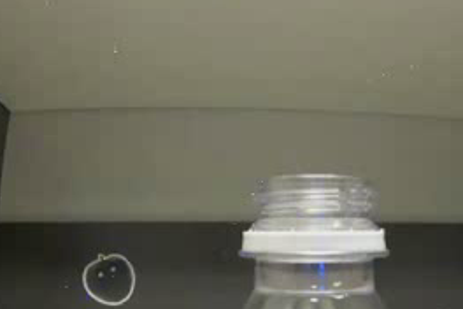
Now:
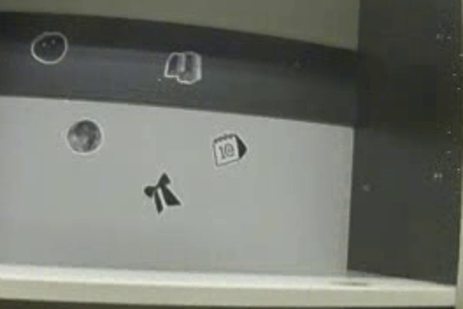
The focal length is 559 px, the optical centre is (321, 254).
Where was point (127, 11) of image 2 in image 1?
[213, 207]
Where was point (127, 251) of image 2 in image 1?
out of view
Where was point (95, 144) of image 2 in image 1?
out of view
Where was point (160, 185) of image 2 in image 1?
out of view
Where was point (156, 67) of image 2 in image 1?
hidden
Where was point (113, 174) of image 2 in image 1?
out of view
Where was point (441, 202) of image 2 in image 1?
out of view
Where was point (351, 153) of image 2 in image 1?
out of view
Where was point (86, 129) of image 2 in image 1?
out of view
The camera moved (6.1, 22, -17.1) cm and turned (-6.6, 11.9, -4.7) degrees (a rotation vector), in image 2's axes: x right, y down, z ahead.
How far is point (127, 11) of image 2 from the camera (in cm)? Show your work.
In image 1: (213, 207)
Lens distortion: too large to triangulate
Depth ≈ 56.7 cm
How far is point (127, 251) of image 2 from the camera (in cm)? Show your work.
In image 1: out of view, so can't triangulate
Depth ≈ 58.5 cm
